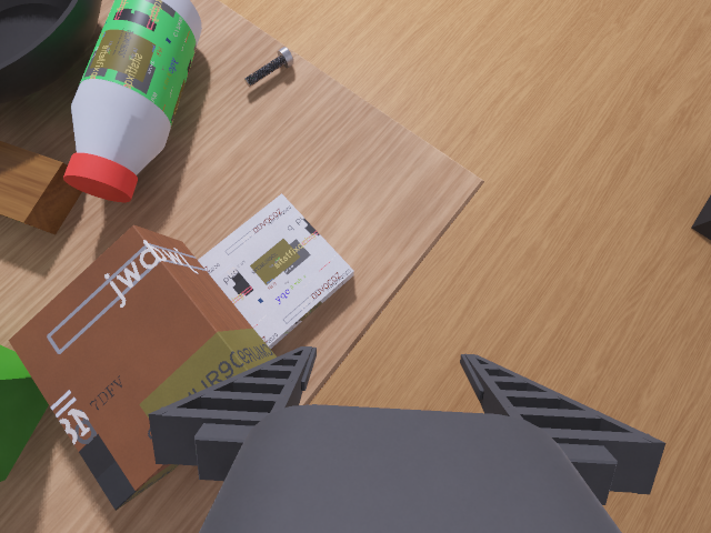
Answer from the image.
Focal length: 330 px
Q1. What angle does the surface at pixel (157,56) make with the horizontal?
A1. 53°

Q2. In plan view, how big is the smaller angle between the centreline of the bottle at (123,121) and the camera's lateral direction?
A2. 82°

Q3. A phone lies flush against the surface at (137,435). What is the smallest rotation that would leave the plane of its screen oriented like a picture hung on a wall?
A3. 81°

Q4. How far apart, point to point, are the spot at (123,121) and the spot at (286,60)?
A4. 10.7 centimeters

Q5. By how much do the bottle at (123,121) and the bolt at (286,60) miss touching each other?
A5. 3.4 centimeters

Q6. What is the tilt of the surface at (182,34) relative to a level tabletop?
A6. 76°

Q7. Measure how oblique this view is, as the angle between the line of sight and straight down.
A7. 14°

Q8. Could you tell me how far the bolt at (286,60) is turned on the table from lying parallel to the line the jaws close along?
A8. 43°

